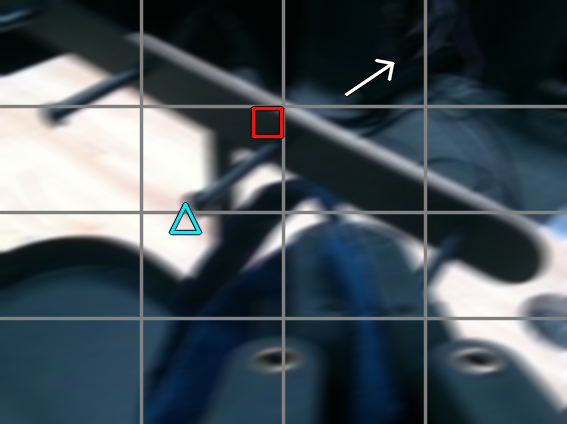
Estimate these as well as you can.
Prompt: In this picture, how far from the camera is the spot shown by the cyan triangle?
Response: about 17.0 in

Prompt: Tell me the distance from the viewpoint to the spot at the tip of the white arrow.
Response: about 66.9 in

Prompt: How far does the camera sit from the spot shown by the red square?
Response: about 7.6 in

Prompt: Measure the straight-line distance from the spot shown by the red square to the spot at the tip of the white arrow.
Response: about 62.8 in

